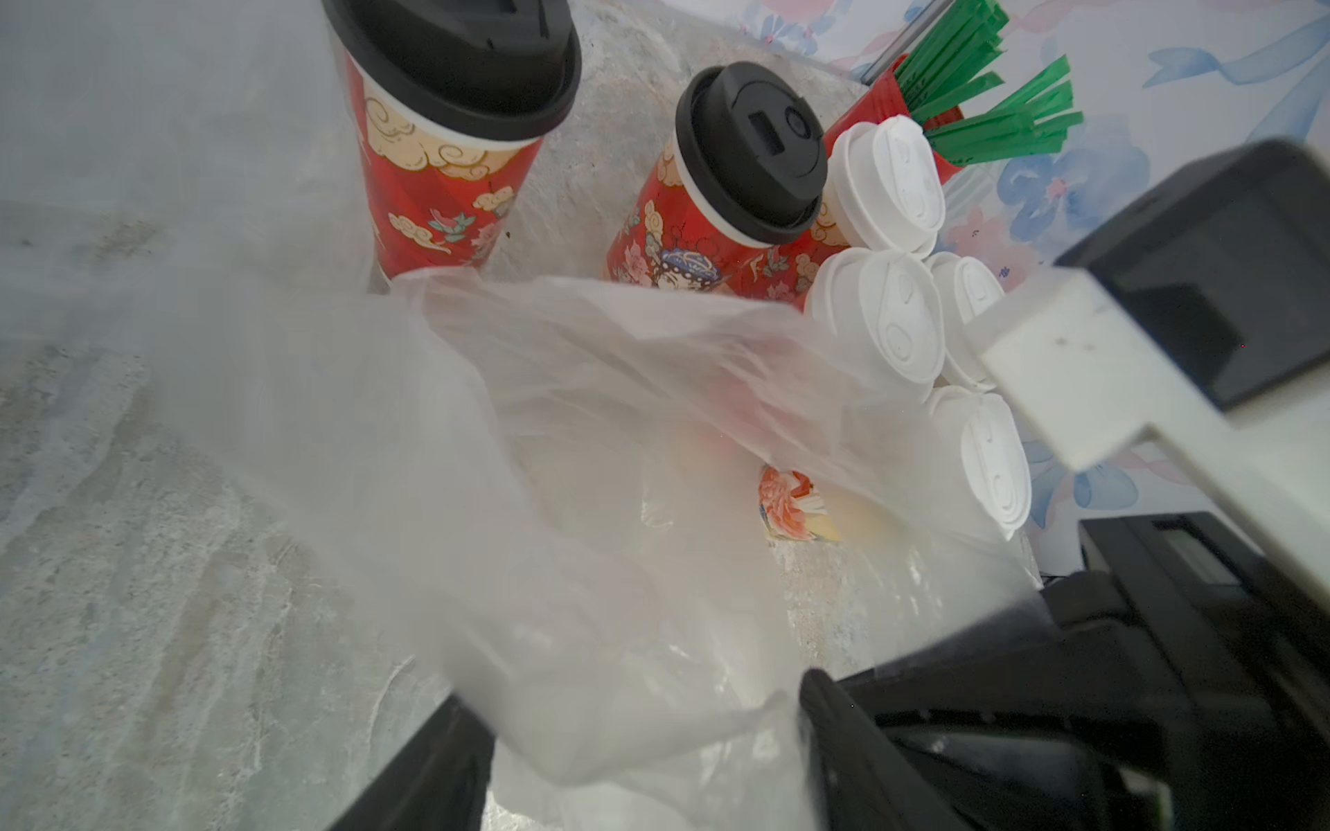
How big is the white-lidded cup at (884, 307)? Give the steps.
Real size ≈ 7.7 cm
Edges: (832, 256), (943, 364)
Size in pixels = √((943 - 832)² + (364 - 256)²) = 155 px
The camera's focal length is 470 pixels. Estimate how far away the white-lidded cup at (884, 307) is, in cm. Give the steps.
Depth = focal length × real size / size in pixels = 470 × 7.7 / 155 = 23.3 cm
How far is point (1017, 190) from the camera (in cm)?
60.7
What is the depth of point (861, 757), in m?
0.069
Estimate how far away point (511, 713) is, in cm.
15.4
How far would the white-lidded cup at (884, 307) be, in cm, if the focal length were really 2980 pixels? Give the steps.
Depth = focal length × real size / size in pixels = 2980 × 7.7 / 155 = 148.0 cm
